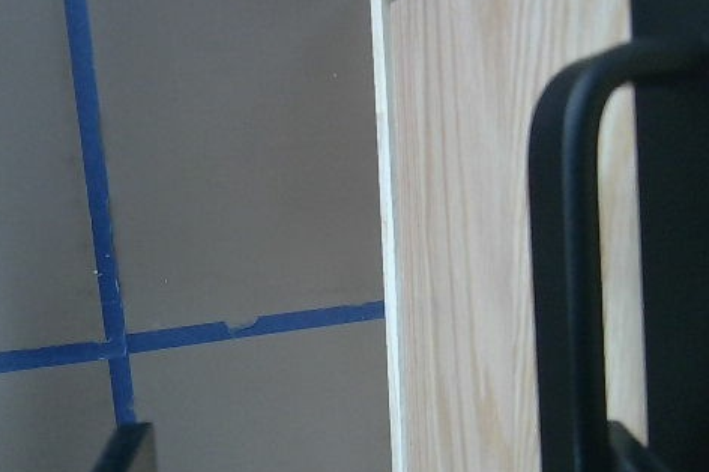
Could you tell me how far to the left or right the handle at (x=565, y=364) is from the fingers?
right 36 millimeters
